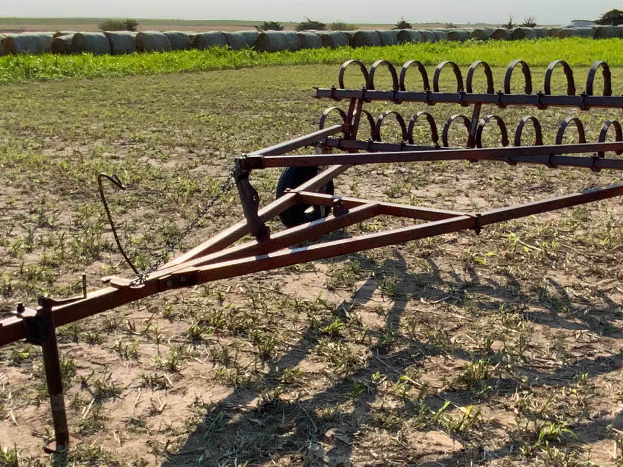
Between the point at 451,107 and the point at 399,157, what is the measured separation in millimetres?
11138

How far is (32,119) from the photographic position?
45.3 ft

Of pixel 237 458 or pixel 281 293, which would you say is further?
pixel 281 293

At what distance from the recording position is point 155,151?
10549 mm

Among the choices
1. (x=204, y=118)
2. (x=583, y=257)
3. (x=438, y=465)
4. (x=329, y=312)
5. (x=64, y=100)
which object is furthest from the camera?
(x=64, y=100)

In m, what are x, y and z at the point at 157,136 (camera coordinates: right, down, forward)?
(-2.16, -1.36, 11.85)

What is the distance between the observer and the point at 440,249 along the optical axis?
617 centimetres

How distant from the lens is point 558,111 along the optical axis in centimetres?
1467

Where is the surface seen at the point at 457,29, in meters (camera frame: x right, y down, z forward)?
(7.01, -9.77, 39.92)

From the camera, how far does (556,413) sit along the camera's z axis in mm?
3562

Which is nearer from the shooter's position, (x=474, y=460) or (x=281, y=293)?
(x=474, y=460)

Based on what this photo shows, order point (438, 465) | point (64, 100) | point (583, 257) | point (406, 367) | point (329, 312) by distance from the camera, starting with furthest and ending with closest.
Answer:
point (64, 100) > point (583, 257) > point (329, 312) > point (406, 367) > point (438, 465)

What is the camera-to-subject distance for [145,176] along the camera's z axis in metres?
8.91

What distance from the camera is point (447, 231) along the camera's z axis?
450 cm

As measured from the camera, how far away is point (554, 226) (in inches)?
266

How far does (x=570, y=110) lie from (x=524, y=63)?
971 centimetres

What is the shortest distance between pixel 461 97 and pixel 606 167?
3.91ft

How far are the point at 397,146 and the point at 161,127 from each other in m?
7.47

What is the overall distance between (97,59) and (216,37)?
6.41 meters

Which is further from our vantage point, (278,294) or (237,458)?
(278,294)

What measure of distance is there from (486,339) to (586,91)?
196cm

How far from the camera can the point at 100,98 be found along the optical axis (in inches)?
677

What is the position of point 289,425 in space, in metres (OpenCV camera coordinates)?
(-0.10, 0.84, 3.55)
